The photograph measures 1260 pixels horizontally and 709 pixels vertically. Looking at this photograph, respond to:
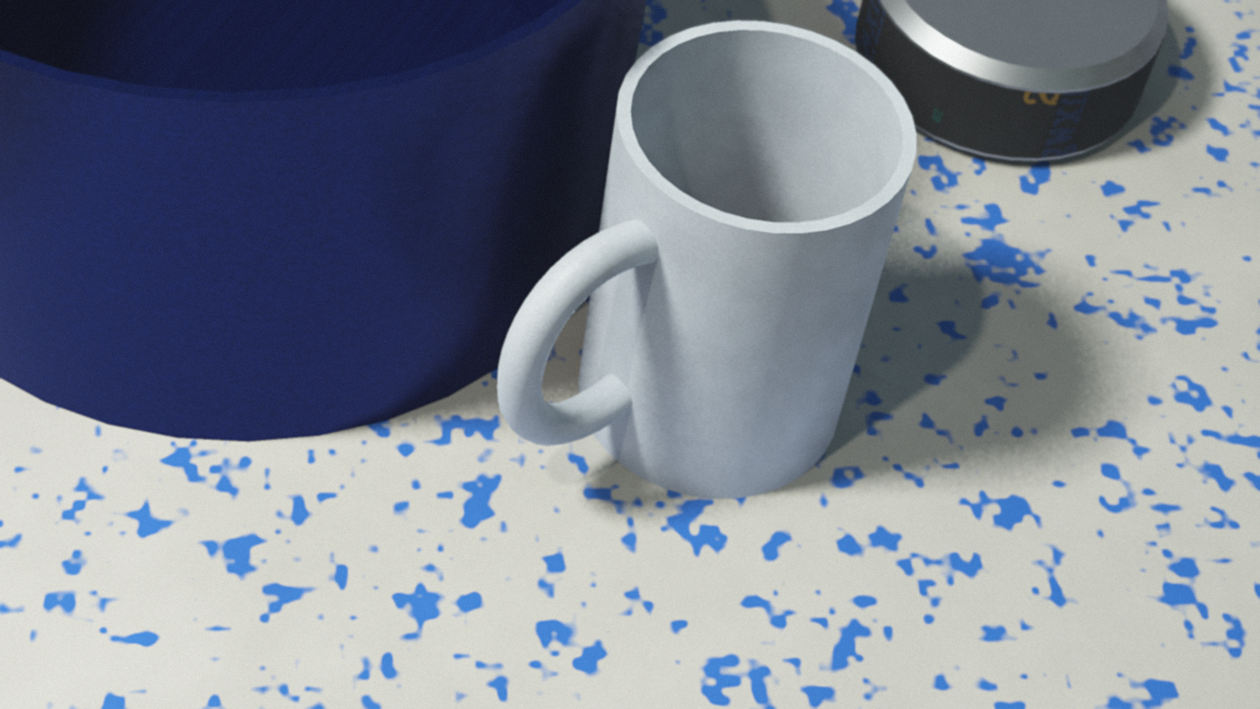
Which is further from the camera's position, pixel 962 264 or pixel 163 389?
pixel 962 264

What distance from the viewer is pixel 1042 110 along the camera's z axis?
0.59m

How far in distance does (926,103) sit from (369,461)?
7.56 inches

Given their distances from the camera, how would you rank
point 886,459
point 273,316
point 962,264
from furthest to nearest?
point 962,264
point 886,459
point 273,316

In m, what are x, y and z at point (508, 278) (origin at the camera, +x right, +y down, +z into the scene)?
(-0.029, -0.018, 0.515)

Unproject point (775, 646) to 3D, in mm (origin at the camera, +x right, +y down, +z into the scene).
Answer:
(34, 67, 498)

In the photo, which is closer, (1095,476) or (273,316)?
(273,316)

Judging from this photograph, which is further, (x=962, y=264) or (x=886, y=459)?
(x=962, y=264)

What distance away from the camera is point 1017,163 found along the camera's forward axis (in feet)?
2.00

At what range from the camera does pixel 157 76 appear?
59.0 centimetres

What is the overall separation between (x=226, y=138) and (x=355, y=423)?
10.7 cm

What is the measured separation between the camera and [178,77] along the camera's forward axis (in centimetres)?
59.1

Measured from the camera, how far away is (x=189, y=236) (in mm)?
461

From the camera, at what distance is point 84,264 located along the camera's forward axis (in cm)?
47.2

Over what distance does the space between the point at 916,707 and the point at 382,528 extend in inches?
5.13

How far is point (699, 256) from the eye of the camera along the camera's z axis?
18.18 inches

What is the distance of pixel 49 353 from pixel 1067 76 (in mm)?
277

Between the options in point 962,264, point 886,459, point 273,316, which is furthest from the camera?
point 962,264

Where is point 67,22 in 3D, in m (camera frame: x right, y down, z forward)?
(-0.156, -0.092, 0.600)

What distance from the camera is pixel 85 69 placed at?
0.59 metres

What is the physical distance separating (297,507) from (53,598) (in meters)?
0.06

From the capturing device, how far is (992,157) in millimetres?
605
